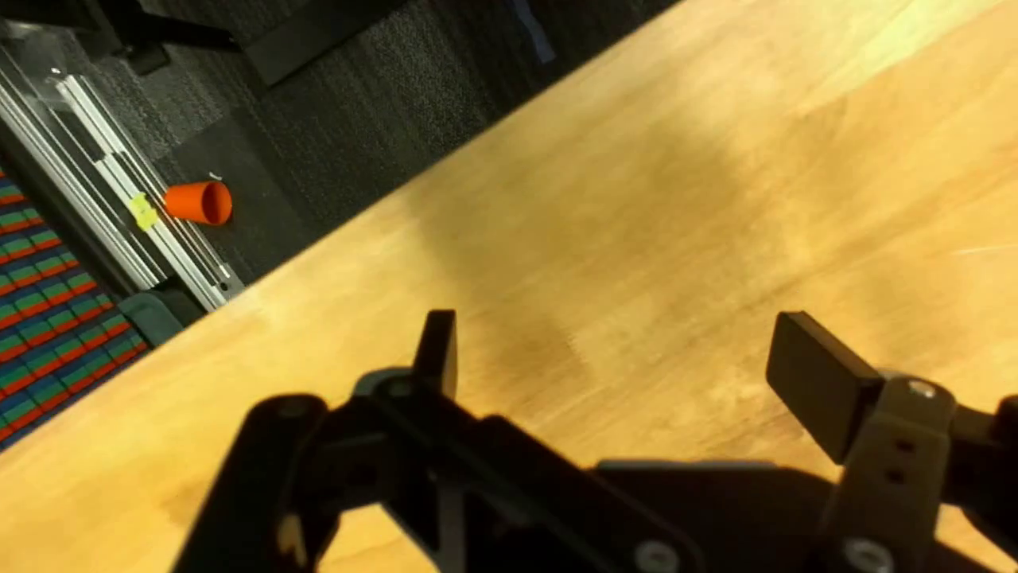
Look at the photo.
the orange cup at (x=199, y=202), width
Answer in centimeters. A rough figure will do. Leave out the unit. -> 8
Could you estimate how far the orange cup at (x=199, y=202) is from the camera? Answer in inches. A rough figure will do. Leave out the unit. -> 44
